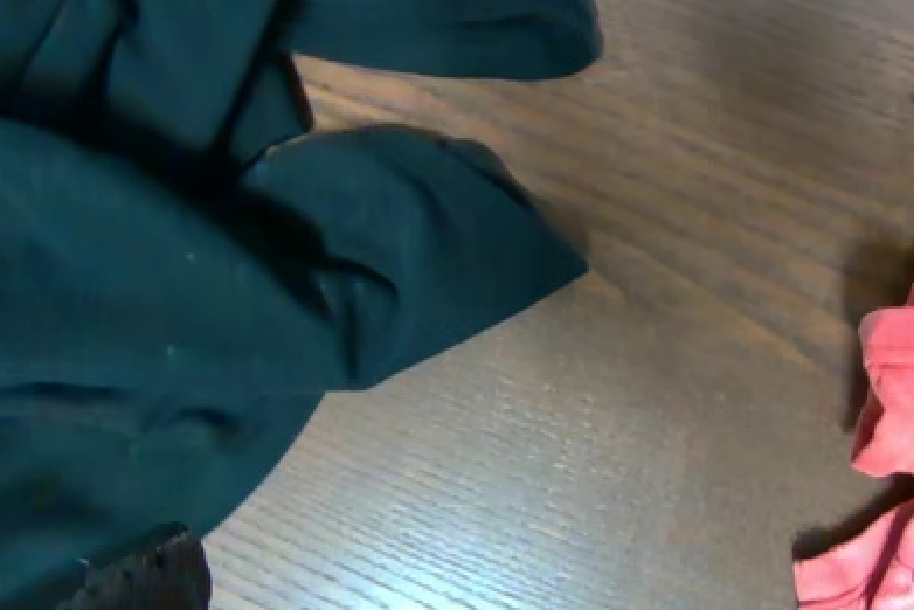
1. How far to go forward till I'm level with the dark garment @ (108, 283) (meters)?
approx. 0.147 m
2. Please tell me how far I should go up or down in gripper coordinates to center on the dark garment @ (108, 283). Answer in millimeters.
down by 32 mm
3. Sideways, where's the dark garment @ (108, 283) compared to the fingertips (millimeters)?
left by 146 mm
